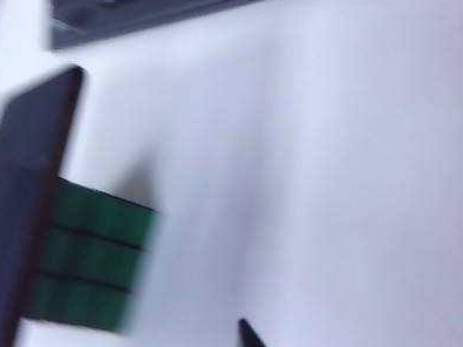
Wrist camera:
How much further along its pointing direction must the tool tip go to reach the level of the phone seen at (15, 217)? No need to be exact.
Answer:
The phone seen at (15, 217) is 10 centimetres ahead.
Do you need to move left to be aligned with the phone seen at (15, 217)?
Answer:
yes
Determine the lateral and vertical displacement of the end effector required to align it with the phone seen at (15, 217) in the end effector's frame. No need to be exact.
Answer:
Move 5 centimetres left and 6 centimetres down.
